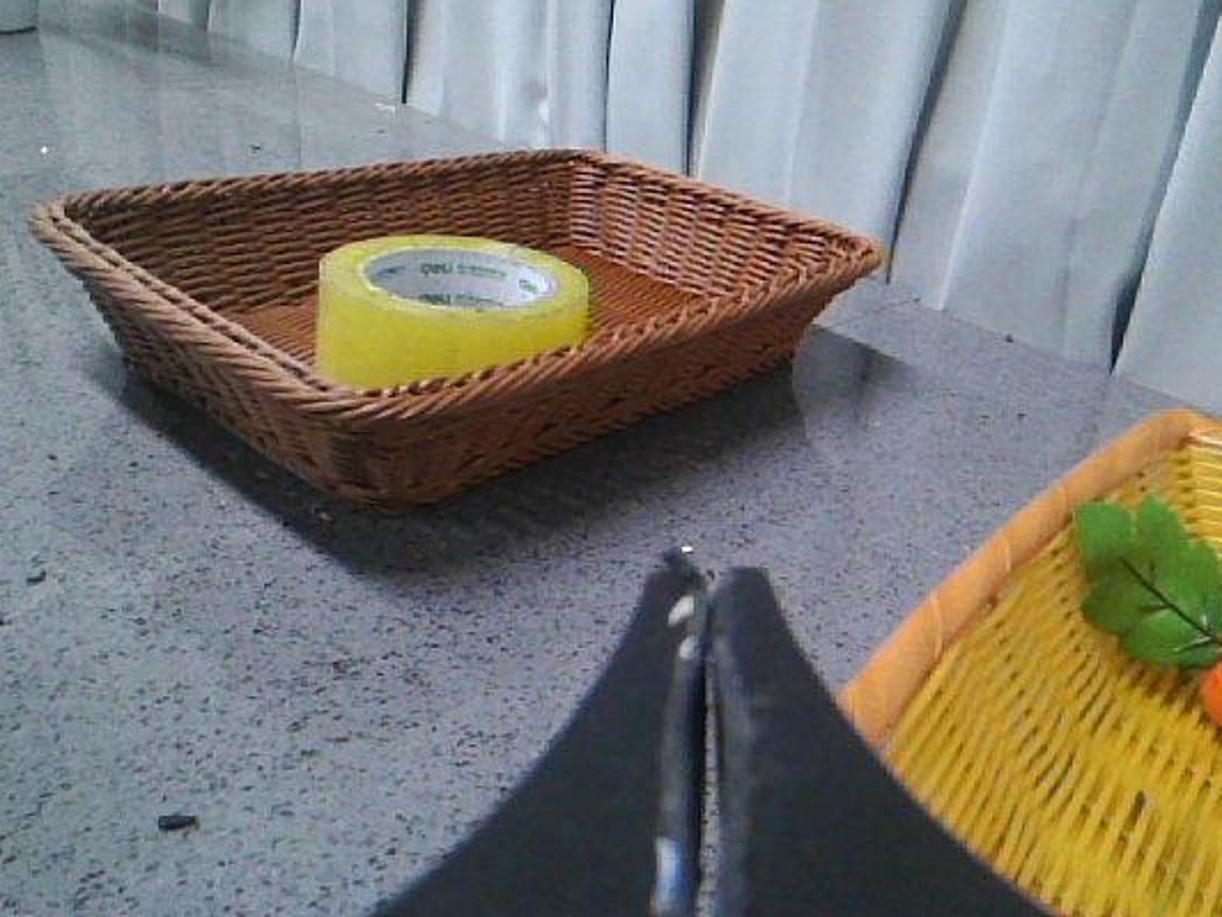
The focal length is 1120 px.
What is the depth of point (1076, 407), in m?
0.598
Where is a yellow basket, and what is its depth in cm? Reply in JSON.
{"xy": [1071, 757], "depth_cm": 32.1}
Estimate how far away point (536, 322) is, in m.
0.436
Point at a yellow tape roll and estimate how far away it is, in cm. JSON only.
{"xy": [412, 306], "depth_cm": 42.6}
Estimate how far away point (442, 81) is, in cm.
101.5
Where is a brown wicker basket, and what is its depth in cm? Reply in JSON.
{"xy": [708, 279], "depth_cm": 64.0}
